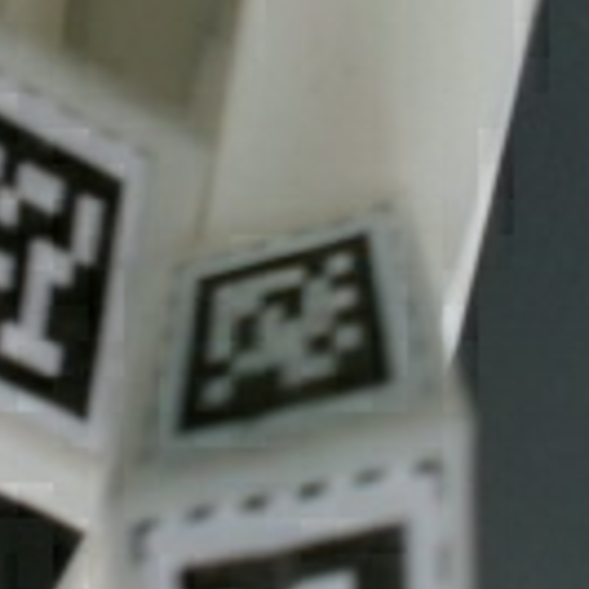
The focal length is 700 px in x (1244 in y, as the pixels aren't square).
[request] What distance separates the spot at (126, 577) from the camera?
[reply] About 2.4 inches
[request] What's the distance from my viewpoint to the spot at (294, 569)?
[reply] About 2.4 inches
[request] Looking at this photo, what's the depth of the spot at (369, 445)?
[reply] About 2.3 inches
